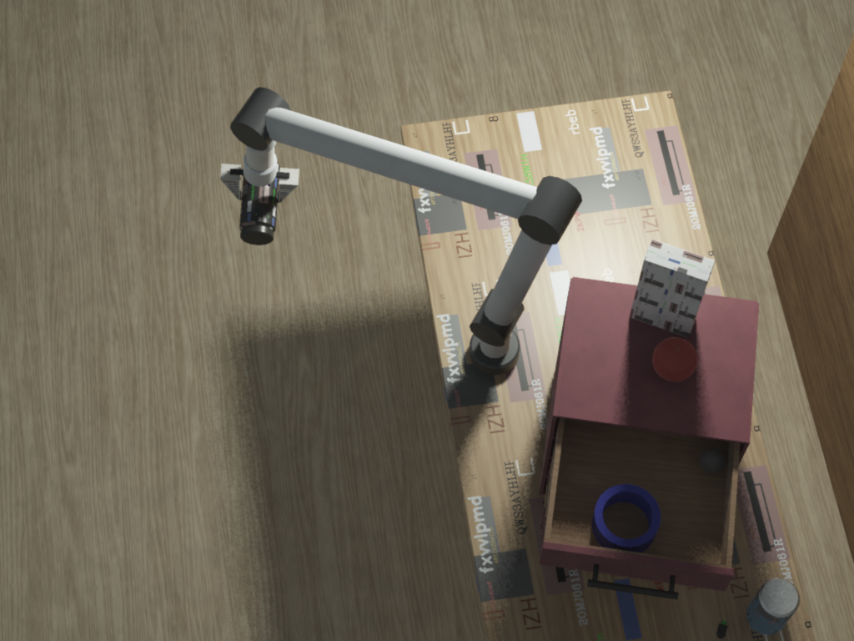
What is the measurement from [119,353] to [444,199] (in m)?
1.109

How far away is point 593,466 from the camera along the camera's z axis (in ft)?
8.004

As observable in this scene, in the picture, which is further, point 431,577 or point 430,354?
point 430,354

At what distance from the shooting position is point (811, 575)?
3.460m

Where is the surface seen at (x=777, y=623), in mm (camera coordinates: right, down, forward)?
(570, 492, 2523)

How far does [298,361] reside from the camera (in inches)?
145.51

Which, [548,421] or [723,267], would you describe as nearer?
[548,421]

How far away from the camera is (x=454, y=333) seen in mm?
2846

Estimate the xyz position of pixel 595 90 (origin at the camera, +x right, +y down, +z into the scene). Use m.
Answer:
(0.437, -0.597, 4.030)

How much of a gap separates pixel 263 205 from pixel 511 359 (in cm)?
52.1

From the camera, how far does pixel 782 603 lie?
2497 millimetres

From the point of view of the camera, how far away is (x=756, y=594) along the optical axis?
8.305 feet

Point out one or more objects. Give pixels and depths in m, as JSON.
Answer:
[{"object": "jar", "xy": [258, 212], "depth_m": 2.742}, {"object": "can", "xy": [772, 606], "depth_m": 2.495}]

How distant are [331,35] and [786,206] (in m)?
1.298

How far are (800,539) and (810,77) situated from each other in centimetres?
126.4

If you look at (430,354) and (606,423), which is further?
(430,354)

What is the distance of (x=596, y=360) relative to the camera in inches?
95.51

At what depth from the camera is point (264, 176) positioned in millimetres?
2637
